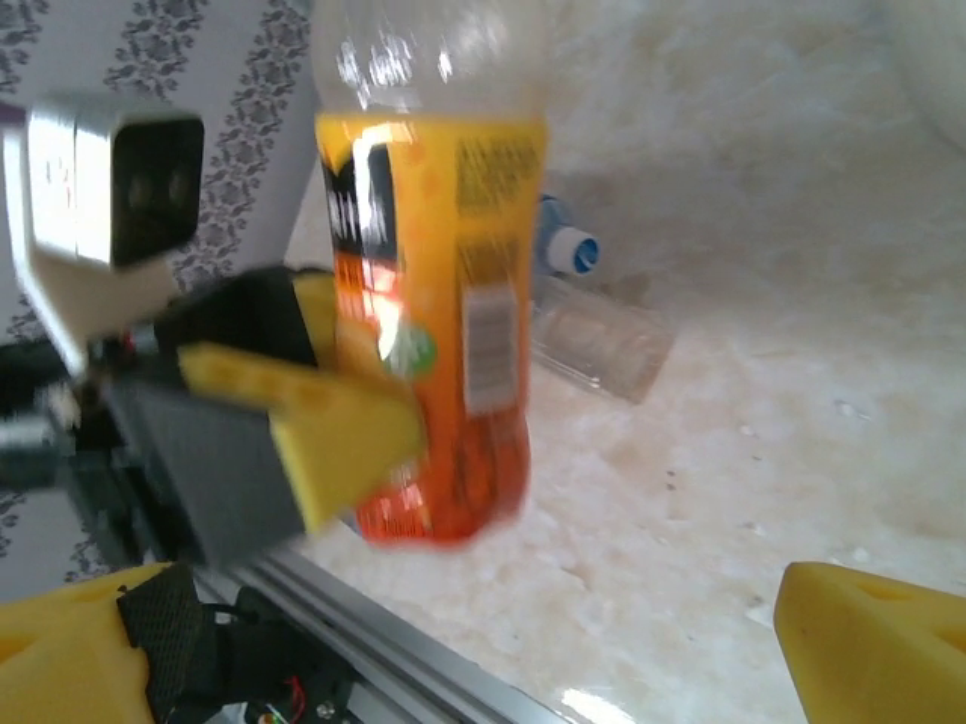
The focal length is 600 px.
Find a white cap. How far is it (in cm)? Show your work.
Location: (571, 249)
Edge pixels: (548, 245), (598, 258)
Apparent size = sqrt((598 - 548)^2 + (258 - 245)^2) = 52 px
Physical size ≈ 3.5 cm
Depth = focal length * physical size / apparent size = 600 * 3.5 / 52 = 40.4 cm
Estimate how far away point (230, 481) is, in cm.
14.8
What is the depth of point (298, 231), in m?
0.767
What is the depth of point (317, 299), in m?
0.212
